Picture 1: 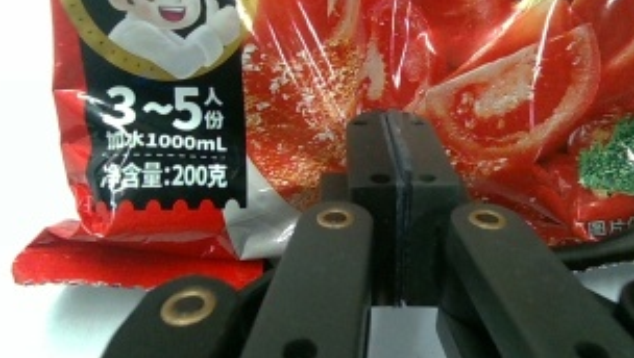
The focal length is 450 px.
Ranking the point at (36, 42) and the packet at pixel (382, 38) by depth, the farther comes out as the point at (36, 42).
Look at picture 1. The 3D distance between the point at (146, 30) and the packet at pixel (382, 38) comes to 5.6 cm.
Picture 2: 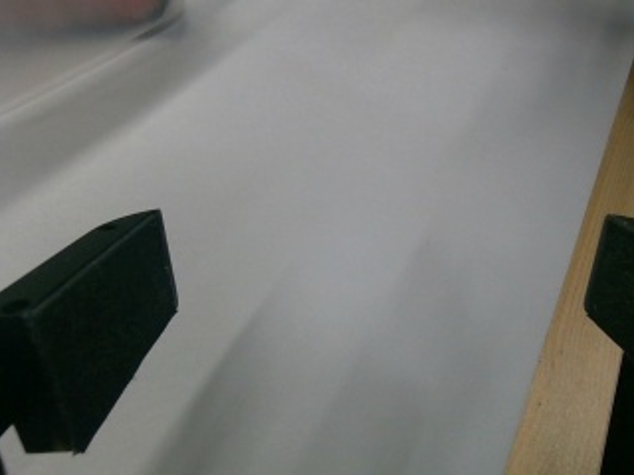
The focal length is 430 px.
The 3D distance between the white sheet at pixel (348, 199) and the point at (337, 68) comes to 8.1 cm.
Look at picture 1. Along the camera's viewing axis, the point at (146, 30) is 10.7 cm out.
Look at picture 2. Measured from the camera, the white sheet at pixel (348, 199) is 16.5 cm away.
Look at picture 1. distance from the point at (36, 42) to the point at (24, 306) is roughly 9.4 cm
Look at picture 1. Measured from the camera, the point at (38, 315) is 11.4 cm away.
